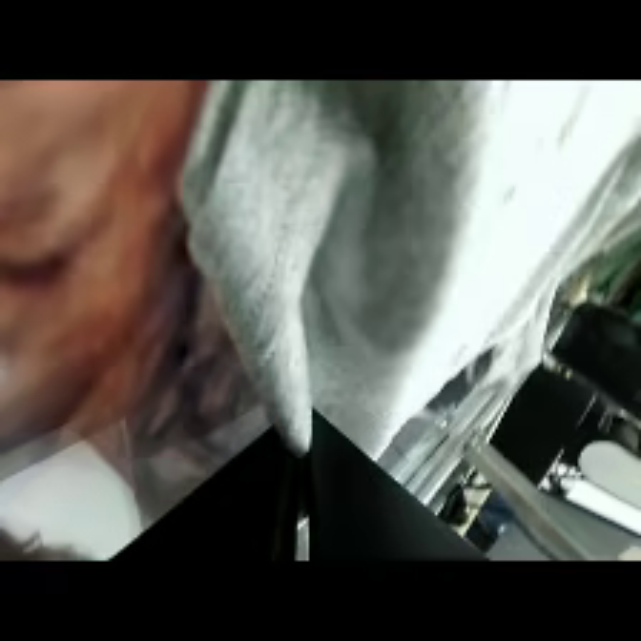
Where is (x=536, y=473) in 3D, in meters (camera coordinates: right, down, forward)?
(0.259, 0.155, 0.748)

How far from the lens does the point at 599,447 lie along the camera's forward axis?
726 millimetres

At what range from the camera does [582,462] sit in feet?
2.403

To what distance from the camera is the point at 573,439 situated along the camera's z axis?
0.735 meters

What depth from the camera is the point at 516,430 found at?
0.759 metres

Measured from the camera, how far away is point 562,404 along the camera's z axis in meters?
0.743

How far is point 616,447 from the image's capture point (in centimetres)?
72.3

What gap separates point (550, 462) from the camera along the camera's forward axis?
29.16 inches

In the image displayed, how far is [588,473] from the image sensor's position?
28.81 inches

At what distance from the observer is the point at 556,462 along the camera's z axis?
74.6 centimetres
